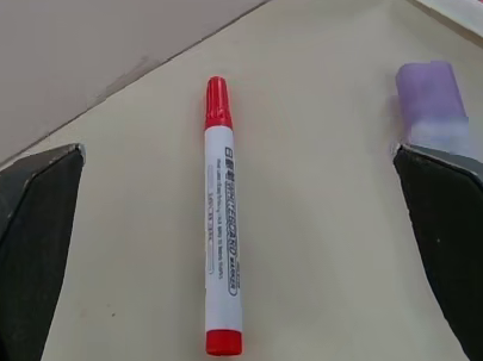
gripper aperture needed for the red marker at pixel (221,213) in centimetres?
Best guess: 1.3 cm.

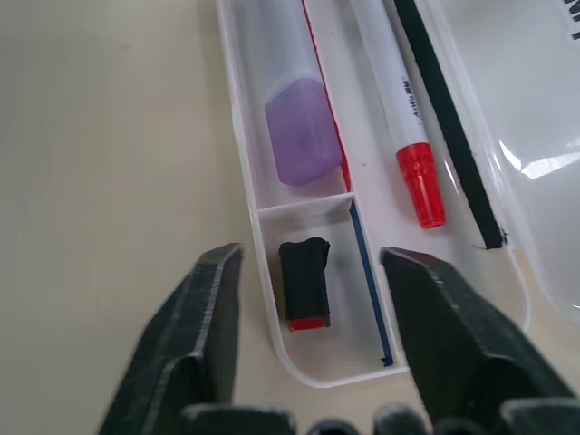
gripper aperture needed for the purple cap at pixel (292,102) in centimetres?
Best guess: 2.4 cm.

